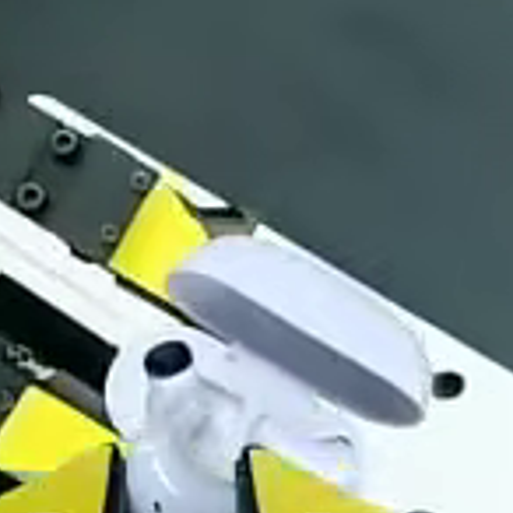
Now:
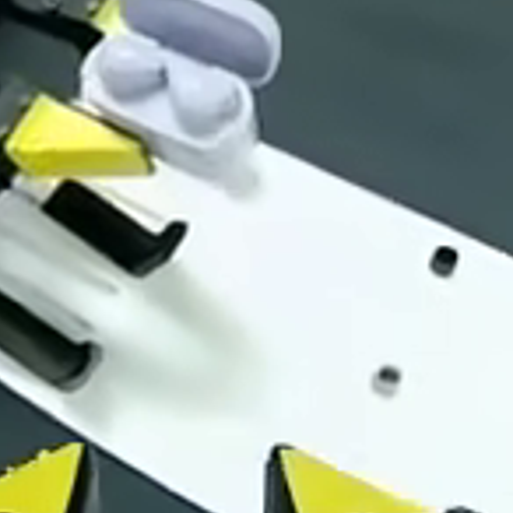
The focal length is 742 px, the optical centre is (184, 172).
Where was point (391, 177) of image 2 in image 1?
[391, 259]
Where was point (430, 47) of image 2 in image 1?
[443, 82]
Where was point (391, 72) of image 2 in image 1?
[398, 114]
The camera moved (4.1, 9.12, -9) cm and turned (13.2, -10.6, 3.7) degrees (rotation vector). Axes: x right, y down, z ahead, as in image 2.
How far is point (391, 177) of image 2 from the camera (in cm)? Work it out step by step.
In image 1: (391, 259)
Lens distortion: too large to triangulate
Estimated depth ≈ 35.0 cm
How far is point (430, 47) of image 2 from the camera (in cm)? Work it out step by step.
In image 1: (443, 82)
Lens distortion: too large to triangulate
Estimated depth ≈ 39.1 cm
